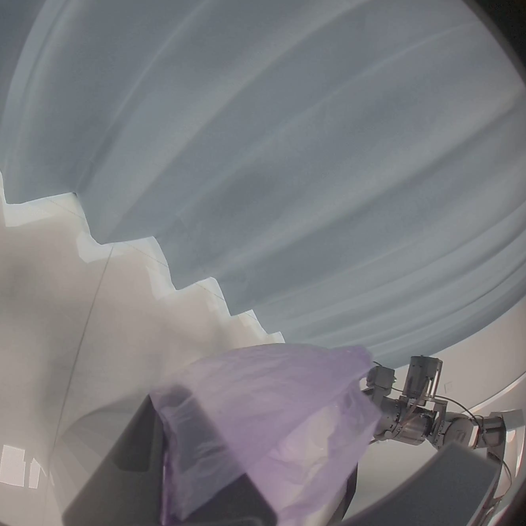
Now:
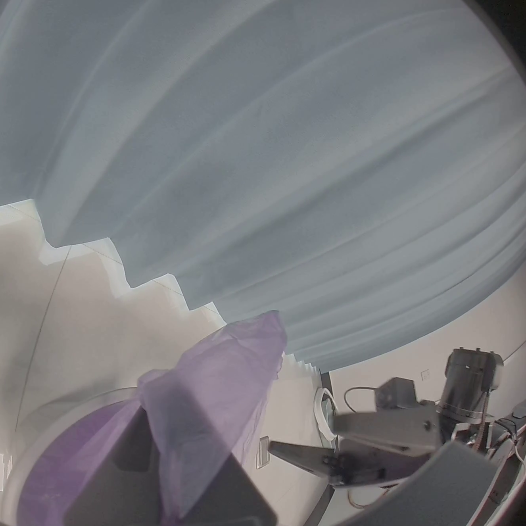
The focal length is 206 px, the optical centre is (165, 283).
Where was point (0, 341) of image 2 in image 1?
[39, 343]
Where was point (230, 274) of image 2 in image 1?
[277, 279]
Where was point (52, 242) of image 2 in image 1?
[98, 238]
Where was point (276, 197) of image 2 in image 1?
[342, 202]
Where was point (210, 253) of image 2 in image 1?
[257, 257]
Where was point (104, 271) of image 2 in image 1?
[146, 272]
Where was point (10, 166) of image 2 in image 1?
[56, 154]
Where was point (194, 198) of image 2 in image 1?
[257, 199]
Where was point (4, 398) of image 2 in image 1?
[42, 406]
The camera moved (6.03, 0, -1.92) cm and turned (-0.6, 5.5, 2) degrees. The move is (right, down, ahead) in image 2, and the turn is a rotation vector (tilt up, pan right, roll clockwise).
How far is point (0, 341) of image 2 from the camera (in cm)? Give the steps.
Match in image 1: (39, 343)
Lens distortion: too large to triangulate
Depth ≈ 28.2 cm
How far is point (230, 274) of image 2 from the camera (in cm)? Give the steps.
Match in image 1: (277, 279)
Lens distortion: too large to triangulate
Depth ≈ 48.9 cm
